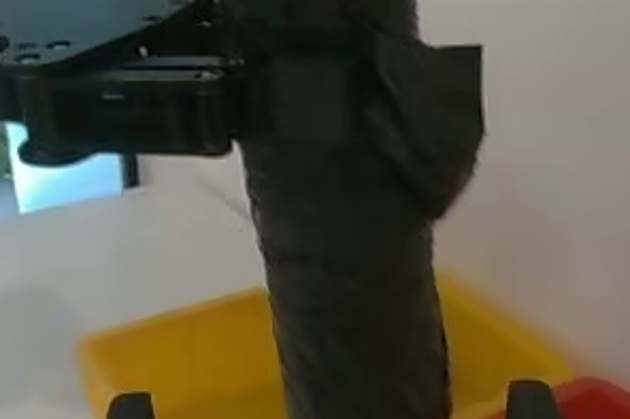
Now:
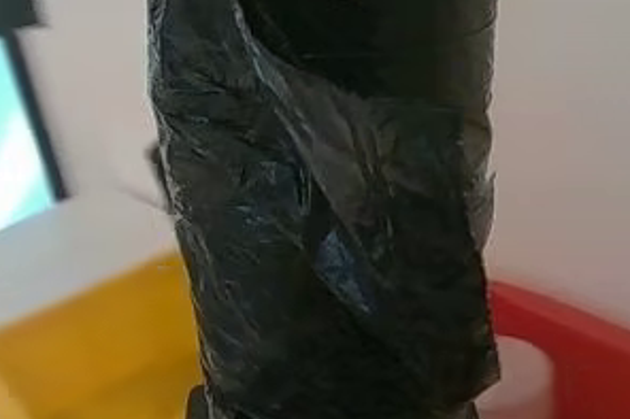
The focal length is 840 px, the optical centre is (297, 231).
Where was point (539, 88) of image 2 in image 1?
out of view
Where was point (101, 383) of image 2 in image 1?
[191, 398]
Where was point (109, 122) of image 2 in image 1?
hidden
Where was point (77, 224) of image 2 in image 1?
[160, 214]
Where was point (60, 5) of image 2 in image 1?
hidden
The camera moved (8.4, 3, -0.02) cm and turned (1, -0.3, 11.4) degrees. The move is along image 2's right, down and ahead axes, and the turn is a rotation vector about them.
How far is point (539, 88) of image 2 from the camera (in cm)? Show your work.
In image 1: out of view, so can't triangulate
Depth by eye ≈ 39.9 cm
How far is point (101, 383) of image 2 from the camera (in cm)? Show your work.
In image 1: (191, 398)
Lens distortion: small
With the camera's turn undone = (191, 398) rotated by (-1, 0.3, -11.4) degrees = (232, 430)
Shift in x = 232 - 101 = 131 px
Pixels from centre = 232 - 297 = -65 px
Depth = (focal length × move right - pixels from centre × move ahead) / shift = (840 × 8.4 - (-65) × (-0.02)) / 131 = (7056 - 1.3) / 131 = 7054.7 / 131 = 53.9 cm
